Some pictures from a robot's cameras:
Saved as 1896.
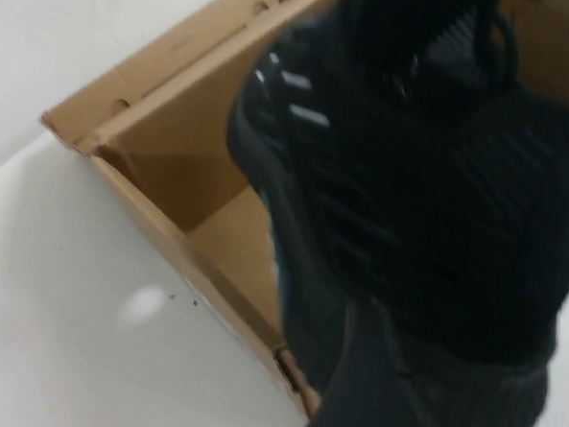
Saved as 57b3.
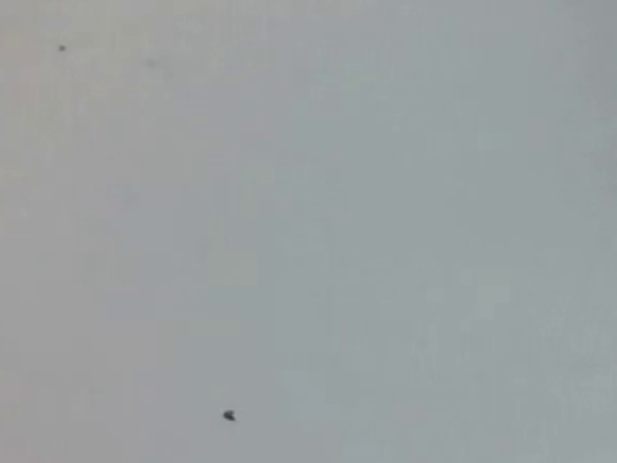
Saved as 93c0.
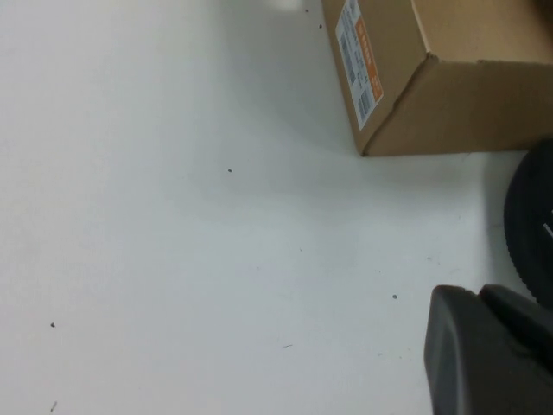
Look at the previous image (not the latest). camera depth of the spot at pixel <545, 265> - 322 millimetres
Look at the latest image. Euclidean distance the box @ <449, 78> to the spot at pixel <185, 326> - 242 millimetres
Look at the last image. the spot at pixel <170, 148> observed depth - 411 millimetres
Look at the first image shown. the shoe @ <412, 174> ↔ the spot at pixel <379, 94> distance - 34 millimetres
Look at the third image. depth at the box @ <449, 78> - 348 millimetres
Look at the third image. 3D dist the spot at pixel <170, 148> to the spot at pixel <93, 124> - 61 millimetres
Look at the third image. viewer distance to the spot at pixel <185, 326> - 358 millimetres
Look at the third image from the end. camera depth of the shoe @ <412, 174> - 189 millimetres
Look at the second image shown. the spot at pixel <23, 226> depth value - 324 millimetres
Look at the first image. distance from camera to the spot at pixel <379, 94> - 205 millimetres
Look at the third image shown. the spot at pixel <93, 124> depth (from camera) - 407 millimetres
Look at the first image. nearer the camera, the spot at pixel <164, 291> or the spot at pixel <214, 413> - The spot at pixel <214, 413>
